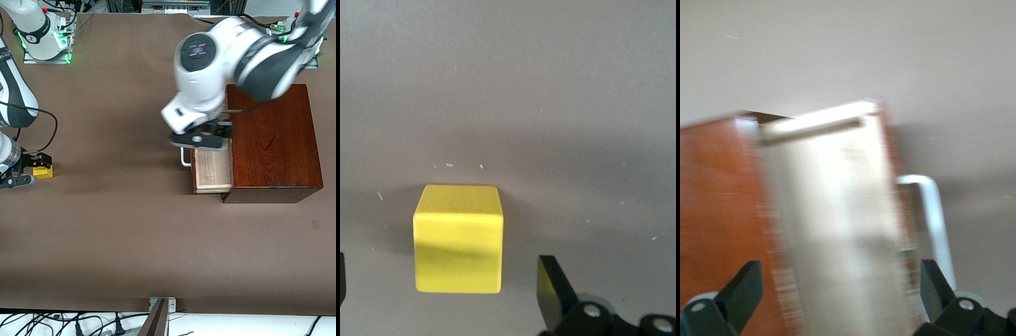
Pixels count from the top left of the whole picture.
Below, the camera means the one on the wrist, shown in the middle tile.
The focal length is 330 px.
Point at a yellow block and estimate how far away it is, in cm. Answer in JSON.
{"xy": [456, 238], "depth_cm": 17.9}
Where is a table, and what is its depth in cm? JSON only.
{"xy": [464, 49], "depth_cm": 20.5}
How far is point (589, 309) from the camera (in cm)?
10.4
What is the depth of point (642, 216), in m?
0.22
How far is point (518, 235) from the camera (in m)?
0.23
